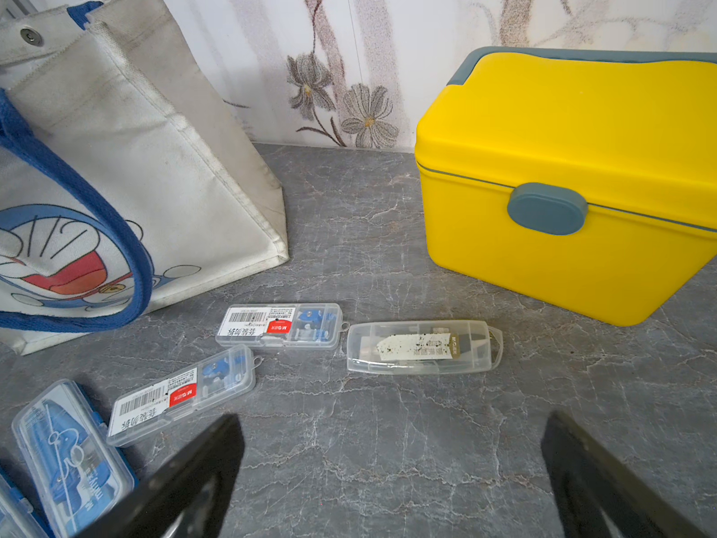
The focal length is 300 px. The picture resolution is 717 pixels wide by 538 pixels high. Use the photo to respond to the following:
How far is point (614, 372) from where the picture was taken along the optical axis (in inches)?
9.11

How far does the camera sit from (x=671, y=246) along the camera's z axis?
17.0 centimetres

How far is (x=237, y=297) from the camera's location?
37.2cm

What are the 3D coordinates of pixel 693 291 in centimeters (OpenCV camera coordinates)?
(30.9, 1.9, 25.1)

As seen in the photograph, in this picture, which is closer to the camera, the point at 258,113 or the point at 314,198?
the point at 314,198

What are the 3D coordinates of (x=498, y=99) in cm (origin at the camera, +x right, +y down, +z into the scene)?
(10.9, -12.2, 22.3)

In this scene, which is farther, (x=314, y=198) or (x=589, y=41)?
(x=314, y=198)

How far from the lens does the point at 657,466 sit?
7.62 inches

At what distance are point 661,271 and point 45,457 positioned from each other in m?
0.510

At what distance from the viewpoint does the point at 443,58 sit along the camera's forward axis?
1.224 ft

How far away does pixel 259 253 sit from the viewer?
0.369m

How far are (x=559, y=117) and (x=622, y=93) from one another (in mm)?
50

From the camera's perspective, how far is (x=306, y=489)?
241mm

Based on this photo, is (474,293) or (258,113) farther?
(258,113)

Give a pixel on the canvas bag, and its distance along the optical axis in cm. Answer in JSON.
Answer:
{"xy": [160, 154], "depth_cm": 26.2}

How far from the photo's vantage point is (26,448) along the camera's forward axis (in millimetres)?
305

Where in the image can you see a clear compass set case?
(423,346)

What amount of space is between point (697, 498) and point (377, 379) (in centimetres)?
22.9

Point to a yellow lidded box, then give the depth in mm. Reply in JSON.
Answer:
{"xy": [592, 177], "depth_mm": 166}

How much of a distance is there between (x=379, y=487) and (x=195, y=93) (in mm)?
366
